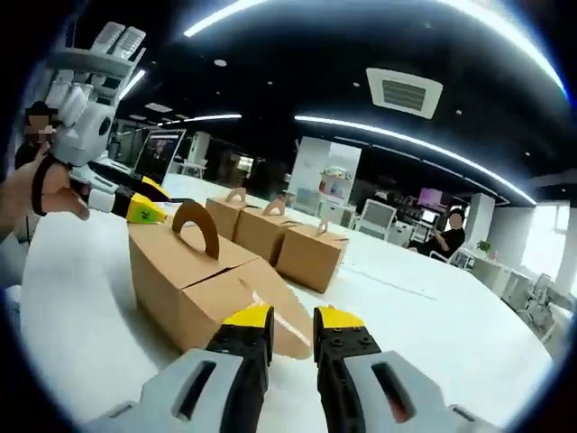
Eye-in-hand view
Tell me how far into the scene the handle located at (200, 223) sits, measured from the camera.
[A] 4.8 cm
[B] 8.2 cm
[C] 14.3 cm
C
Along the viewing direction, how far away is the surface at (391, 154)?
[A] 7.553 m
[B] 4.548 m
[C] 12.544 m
B
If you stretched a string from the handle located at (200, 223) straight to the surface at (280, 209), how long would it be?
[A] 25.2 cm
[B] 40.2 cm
A
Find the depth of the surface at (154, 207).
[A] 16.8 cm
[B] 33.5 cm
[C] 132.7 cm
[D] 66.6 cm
A
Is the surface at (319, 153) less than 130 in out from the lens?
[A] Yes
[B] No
B
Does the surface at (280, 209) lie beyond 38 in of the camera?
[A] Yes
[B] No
B
